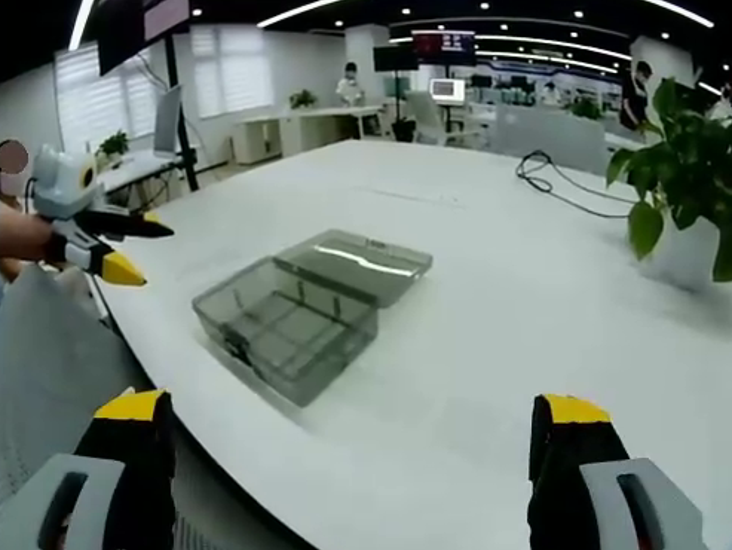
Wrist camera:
The surface at (539, 185) is more remote from the camera than the surface at (315, 229) by 17.3 cm.
The surface at (276, 507) sits 16.7 cm from the camera.
Between the surface at (587, 189) and the surface at (275, 112), the object deeper in the scene is the surface at (275, 112).
From where the picture was taken, the surface at (306, 31) is about 471.2 cm away.
The estimated distance from the surface at (275, 112) to the surface at (587, 189) is 549.8 cm.
From where the picture was taken, the surface at (226, 144) is about 450.5 cm away.
